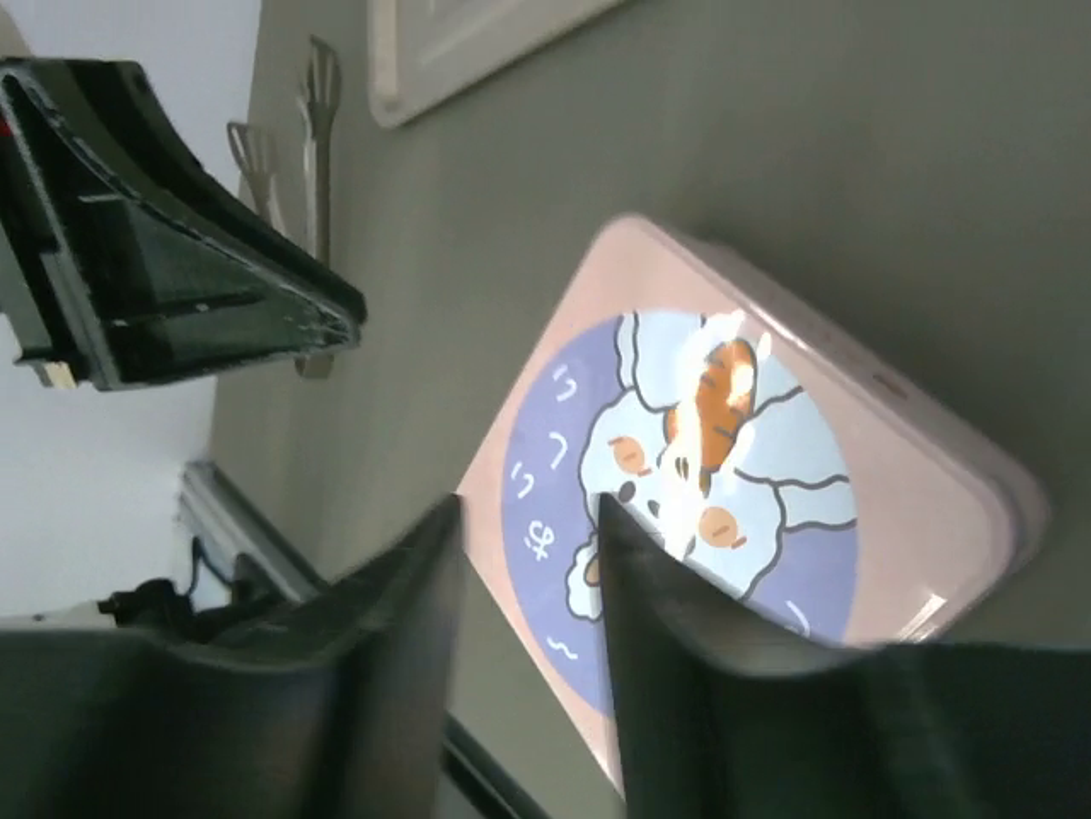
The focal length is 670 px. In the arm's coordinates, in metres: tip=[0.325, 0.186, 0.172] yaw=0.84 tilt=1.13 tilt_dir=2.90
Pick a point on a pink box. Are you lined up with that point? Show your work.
Pink box: pixel (684, 388)
Where the gripper would land if lowered straight down: (752, 488)
Gap right in the picture ≈ -0.026 m
Gap up in the picture ≈ 0.035 m
Picture right, in the arm's axes = (cos(yaw), sin(yaw)) = (cos(0.84), sin(0.84)) = (0.667, 0.745)
Picture up, in the arm's axes = (-sin(yaw), cos(yaw)) = (-0.745, 0.667)
Move = gap right * picture right + gap up * picture up = -0.026 * (0.667, 0.745) + 0.035 * (-0.745, 0.667) = (-0.043, 0.004) m
New position = tip + move = (0.325, 0.186) + (-0.043, 0.004) = (0.282, 0.190) m
Distance to move = sqrt((-0.043)^2 + 0.004^2) = 0.043 m
Lined up (within 0.02 m)? 0.043 >= 0.02, so no
